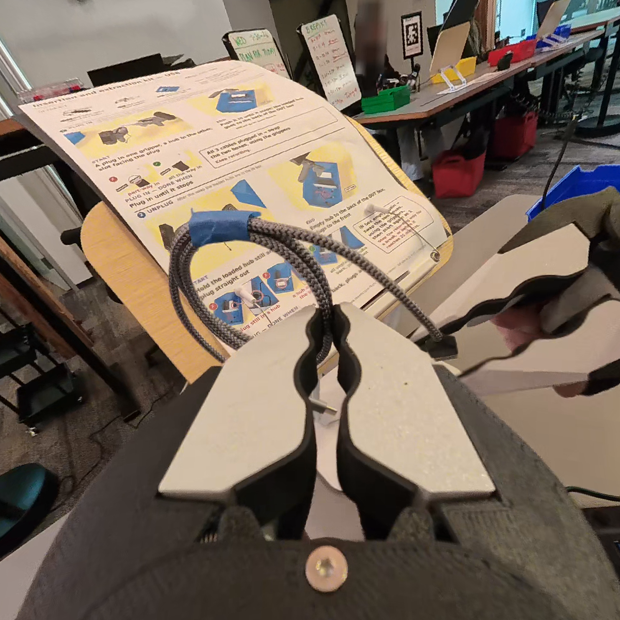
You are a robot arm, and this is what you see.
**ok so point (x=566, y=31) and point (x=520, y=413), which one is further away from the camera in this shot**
point (x=566, y=31)

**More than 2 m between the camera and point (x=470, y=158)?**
yes

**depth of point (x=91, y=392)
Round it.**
2.0 m

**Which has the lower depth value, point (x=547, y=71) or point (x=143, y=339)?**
point (x=143, y=339)

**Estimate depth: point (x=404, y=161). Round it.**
2.8 m

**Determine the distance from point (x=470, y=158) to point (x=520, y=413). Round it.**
2.8 m

